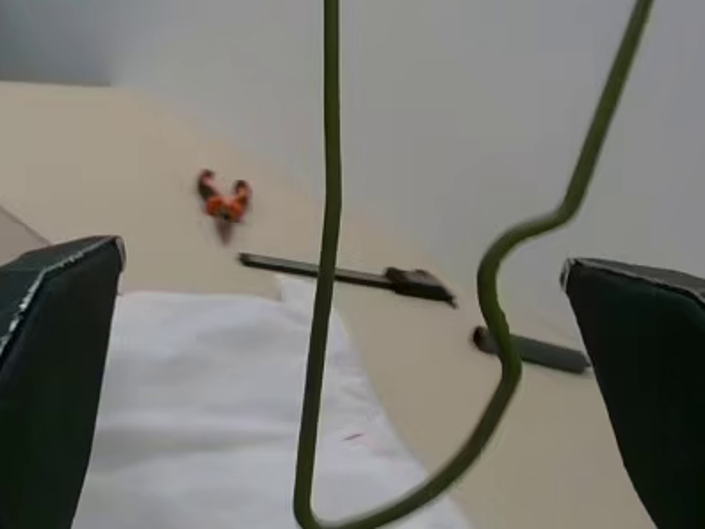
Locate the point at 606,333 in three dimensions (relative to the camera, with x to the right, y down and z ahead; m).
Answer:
(0.033, 0.009, 0.096)

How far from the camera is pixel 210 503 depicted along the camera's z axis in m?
0.337

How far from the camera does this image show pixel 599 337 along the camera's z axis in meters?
0.098

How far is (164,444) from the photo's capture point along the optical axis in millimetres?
360

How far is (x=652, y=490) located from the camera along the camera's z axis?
8.6 cm

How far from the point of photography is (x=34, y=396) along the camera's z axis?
0.221ft

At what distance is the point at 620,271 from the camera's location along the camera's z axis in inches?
3.68

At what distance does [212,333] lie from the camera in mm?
448

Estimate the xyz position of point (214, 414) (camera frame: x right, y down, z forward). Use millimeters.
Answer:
(-77, 83, 395)

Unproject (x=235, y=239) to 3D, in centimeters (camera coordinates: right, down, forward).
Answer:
(-10.4, -2.3, 62.7)

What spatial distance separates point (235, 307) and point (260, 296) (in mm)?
79

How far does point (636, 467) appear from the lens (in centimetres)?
8.9

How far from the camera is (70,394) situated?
78mm
